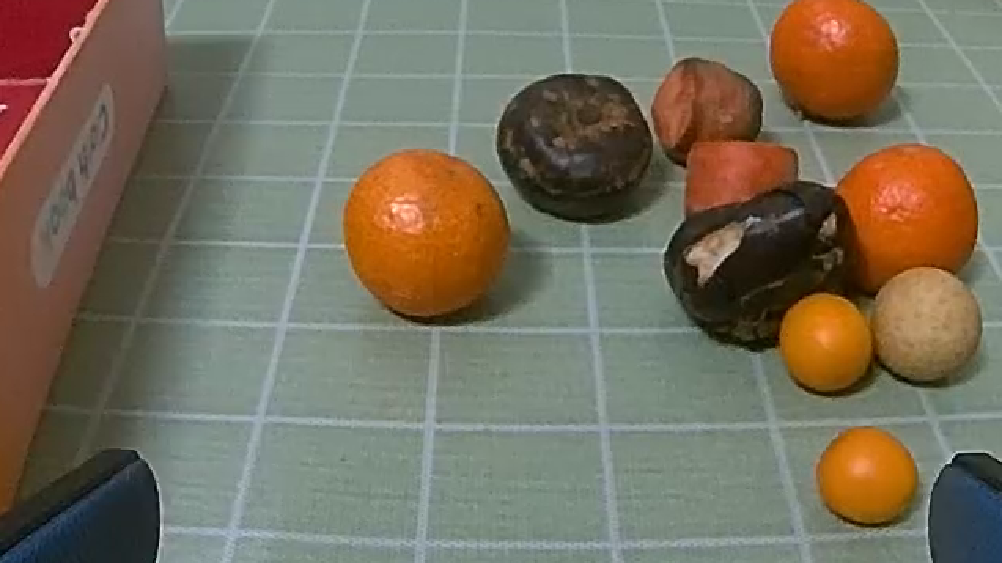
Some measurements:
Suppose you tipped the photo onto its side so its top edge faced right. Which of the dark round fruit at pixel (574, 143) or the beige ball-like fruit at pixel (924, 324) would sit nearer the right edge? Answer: the dark round fruit
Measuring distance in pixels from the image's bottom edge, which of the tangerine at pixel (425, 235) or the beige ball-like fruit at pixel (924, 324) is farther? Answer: the tangerine
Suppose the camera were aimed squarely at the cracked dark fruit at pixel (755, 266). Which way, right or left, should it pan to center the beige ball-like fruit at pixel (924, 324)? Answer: right
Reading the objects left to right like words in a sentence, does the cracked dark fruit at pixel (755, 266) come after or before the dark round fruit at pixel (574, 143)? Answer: after
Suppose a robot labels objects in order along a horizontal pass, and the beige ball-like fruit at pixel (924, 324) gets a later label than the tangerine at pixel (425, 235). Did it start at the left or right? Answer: left
